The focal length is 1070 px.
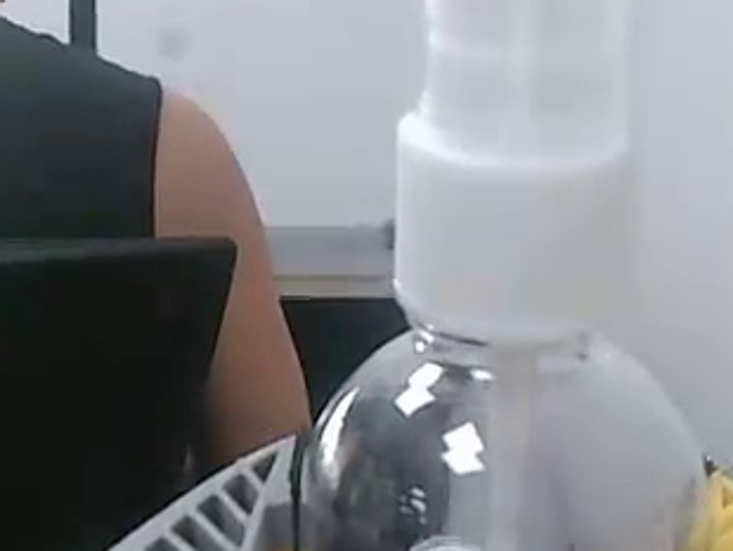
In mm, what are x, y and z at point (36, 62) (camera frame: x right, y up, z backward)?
(-197, 128, -659)

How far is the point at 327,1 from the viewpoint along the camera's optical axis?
1844 millimetres

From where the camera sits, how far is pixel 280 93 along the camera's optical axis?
1.881 metres

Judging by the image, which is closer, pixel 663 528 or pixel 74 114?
pixel 663 528

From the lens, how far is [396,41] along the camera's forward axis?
186.1 centimetres

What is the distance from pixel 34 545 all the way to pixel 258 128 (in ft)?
4.385

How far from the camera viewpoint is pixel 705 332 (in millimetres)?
1359

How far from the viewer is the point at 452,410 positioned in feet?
0.337

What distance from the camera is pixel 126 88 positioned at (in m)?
0.682

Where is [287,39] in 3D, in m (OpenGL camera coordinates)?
(-0.136, 0.407, -1.857)

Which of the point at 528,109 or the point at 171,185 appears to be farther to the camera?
the point at 171,185

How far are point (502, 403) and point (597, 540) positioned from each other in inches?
0.64

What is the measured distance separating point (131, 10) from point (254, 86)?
236 mm

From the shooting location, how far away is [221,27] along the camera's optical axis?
6.071 feet

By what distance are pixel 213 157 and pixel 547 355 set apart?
61.8 cm

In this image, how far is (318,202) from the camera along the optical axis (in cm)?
192.6

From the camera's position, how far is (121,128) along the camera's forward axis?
666 millimetres

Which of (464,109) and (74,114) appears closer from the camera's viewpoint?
(464,109)

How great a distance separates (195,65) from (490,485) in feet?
6.004

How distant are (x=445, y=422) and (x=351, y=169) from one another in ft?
5.987

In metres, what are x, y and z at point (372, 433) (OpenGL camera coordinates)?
(0.001, -0.016, -0.108)
